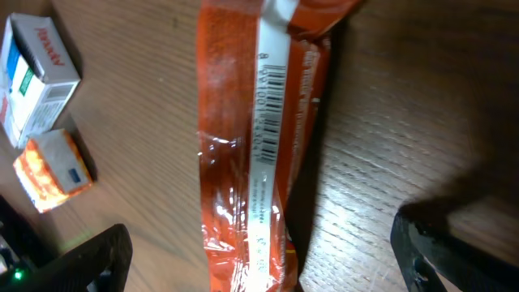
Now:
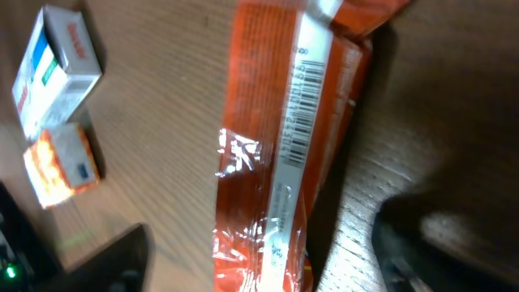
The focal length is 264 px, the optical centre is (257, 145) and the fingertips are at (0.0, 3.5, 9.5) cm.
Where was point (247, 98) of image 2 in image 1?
[218, 103]
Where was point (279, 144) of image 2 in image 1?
[251, 144]
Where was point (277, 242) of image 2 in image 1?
[260, 232]
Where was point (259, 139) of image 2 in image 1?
[232, 139]
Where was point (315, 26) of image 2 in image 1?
[272, 31]
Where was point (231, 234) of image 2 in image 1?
[218, 227]
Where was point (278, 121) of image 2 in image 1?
[248, 123]
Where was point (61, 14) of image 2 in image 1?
[30, 21]
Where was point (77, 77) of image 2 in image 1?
[55, 85]
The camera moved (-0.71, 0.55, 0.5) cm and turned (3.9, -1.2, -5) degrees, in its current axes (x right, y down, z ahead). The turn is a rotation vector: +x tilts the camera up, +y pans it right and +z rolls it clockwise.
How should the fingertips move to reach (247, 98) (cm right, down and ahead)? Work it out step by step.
Match in image 1: (218, 103)
Lens distortion: small
With the camera's turn undone = (218, 103) rotated by (-3.9, 1.2, 5) degrees = (227, 118)
Shift in x = 227 - 247 = -20 px
Pixels from centre = 227 - 257 = -30 px
Depth = (focal length · move right - pixels from centre · move ahead) / shift = (264 · (-0.71) - (-30) · 0.5) / (-20) = (-187.44 - (-15)) / (-20) = -172.44 / (-20) = 8.6 cm
Right of the camera = (x - centre x) · depth / focal length = (247 - 257) · 8.6 / 264 = -0.3 cm
Down from the camera = (y - centre y) · depth / focal length = (98 - 145) · 8.6 / 264 = -1.5 cm
From the fingertips = (right, down, depth) - fingertips = (-0.3, -1.5, 8.6) - (0.0, 3.5, 9.5) = (-0.3, -5.0, -0.9) cm
Between the fingers? no
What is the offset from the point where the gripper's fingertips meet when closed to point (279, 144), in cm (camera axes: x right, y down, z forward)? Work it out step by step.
Match in image 1: (251, 144)
Lens distortion: small
With the camera's turn undone = (251, 144) rotated by (-3.9, 1.2, 5) degrees = (256, 162)
Shift in x = 256 - 279 = -23 px
Pixels from centre = 256 - 257 = -1 px
Depth = (focal length · move right - pixels from centre · move ahead) / shift = (264 · (-0.71) - (-1) · 0.5) / (-23) = (-187.44 - (-0.5)) / (-23) = -186.94 / (-23) = 8.1 cm
Right of the camera = (x - centre x) · depth / focal length = (279 - 257) · 8.1 / 264 = 0.7 cm
Down from the camera = (y - centre y) · depth / focal length = (144 - 145) · 8.1 / 264 = 0.0 cm
From the fingertips = (right, down, depth) - fingertips = (0.7, 0.0, 8.1) - (0.0, 3.5, 9.5) = (0.7, -3.5, -1.4) cm
Between the fingers? no
